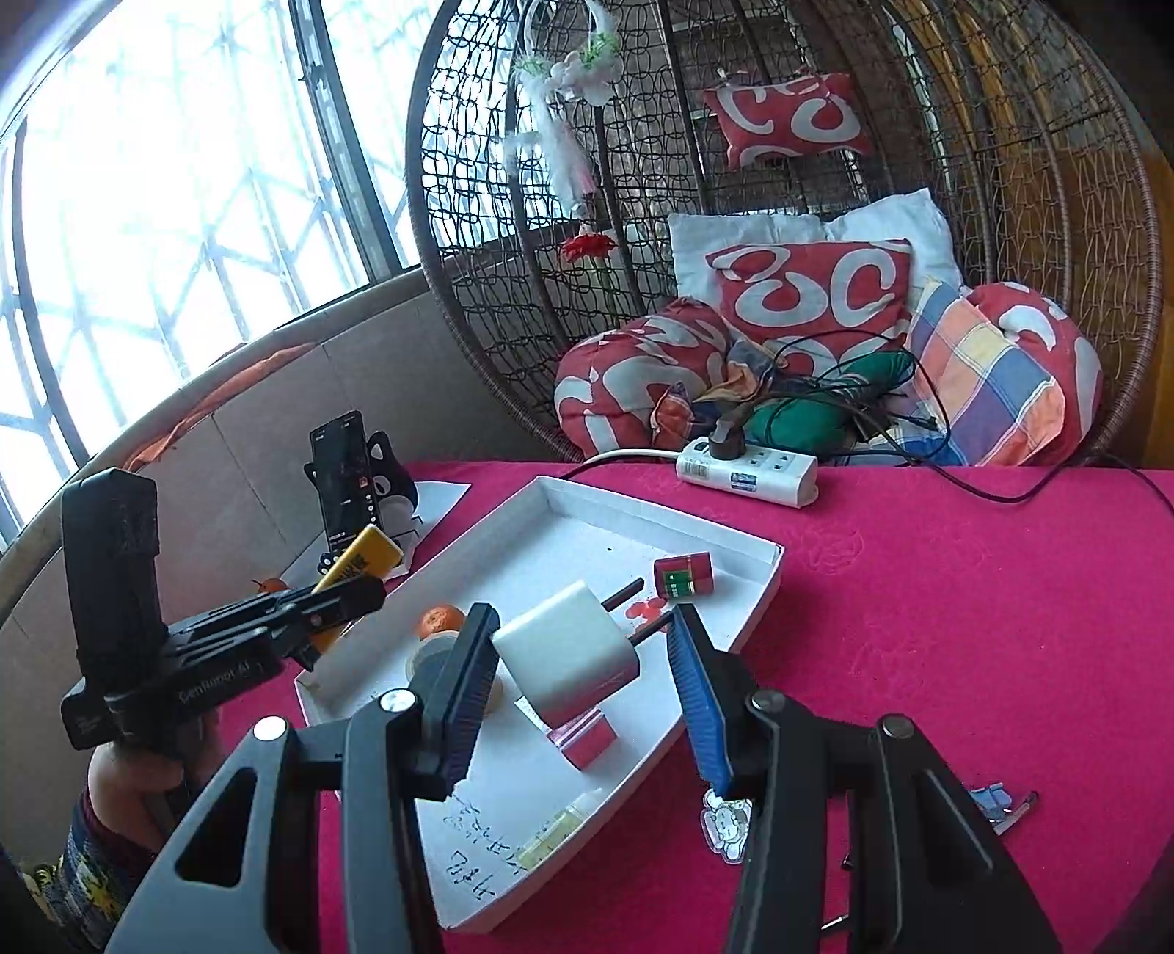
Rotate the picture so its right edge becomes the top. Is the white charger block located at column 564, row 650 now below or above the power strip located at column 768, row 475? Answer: below
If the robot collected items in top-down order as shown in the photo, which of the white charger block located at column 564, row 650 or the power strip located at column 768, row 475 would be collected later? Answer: the white charger block
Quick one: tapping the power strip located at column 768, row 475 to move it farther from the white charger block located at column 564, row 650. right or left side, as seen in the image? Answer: left
